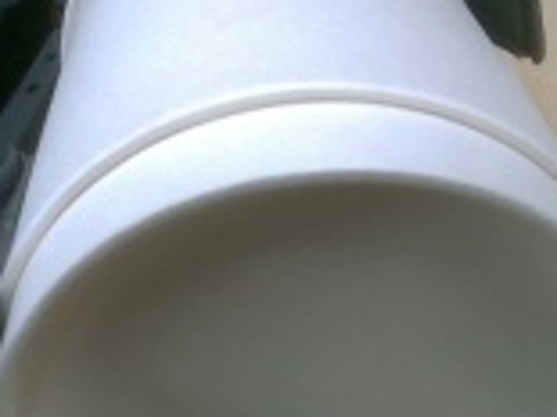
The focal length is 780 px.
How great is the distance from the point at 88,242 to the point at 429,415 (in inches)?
1.33

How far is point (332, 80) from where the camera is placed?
63mm

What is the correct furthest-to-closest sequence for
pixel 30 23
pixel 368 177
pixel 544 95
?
pixel 544 95
pixel 30 23
pixel 368 177

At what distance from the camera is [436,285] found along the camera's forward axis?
0.064 m

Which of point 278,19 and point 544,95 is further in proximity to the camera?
point 544,95

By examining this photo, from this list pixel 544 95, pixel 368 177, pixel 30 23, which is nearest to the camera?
pixel 368 177

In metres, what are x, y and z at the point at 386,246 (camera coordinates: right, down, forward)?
(0.008, 0.003, 0.061)

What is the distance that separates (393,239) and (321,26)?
0.022 meters

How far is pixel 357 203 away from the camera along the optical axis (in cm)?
5.8

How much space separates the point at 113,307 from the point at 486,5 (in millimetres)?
128

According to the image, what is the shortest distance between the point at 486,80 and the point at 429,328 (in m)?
0.023

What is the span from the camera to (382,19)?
0.074m

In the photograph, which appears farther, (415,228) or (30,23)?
(30,23)

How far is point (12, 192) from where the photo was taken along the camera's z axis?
85mm

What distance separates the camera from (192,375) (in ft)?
0.219

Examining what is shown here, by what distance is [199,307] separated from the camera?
0.208ft

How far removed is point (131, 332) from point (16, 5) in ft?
0.481

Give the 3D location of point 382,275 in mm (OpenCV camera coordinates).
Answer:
(8, 5, 63)

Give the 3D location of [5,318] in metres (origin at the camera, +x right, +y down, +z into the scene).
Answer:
(-0.023, 0.009, 0.065)

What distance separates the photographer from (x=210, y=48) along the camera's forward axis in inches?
2.72

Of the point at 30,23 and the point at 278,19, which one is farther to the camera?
the point at 30,23

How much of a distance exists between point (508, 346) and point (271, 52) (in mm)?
32

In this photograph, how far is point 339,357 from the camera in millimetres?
67
